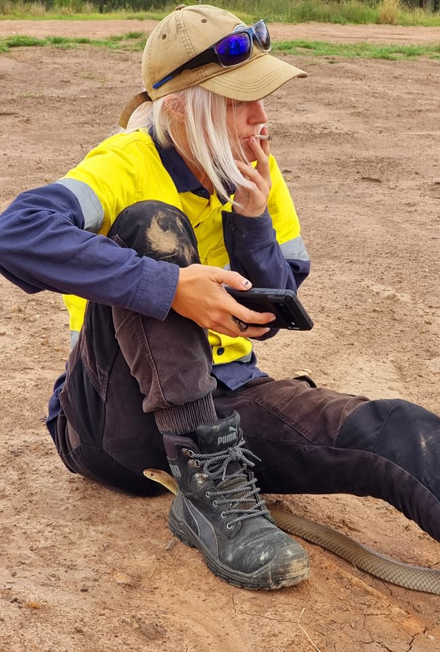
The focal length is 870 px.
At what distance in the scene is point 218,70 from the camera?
2500 millimetres

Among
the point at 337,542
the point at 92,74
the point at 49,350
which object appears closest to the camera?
the point at 337,542

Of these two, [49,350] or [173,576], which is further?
[49,350]

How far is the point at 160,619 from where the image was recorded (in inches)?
87.5

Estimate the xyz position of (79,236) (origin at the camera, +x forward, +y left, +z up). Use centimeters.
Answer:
(225, 36, 23)

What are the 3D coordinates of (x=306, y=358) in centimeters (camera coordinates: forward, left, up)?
(424, -42, -16)

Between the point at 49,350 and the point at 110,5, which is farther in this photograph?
the point at 110,5

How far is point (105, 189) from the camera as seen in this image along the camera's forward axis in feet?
8.13

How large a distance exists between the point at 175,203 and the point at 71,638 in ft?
4.21

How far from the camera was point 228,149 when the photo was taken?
8.34 feet

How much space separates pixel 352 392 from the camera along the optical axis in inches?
154

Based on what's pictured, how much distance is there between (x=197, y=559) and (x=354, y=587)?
461 millimetres

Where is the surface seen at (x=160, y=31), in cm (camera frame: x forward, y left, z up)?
(258, 18, 87)

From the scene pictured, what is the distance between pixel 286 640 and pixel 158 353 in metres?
0.80

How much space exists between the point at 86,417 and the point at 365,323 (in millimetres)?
2355

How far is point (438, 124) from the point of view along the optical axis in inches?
364

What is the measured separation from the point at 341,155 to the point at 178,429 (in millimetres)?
5910

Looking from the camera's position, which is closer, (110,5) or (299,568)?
(299,568)

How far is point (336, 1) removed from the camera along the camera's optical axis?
73.4ft

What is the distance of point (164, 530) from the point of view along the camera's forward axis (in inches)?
105

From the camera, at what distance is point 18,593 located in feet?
7.38

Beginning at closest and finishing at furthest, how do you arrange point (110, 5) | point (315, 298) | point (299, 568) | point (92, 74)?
point (299, 568)
point (315, 298)
point (92, 74)
point (110, 5)

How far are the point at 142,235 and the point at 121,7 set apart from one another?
910 inches
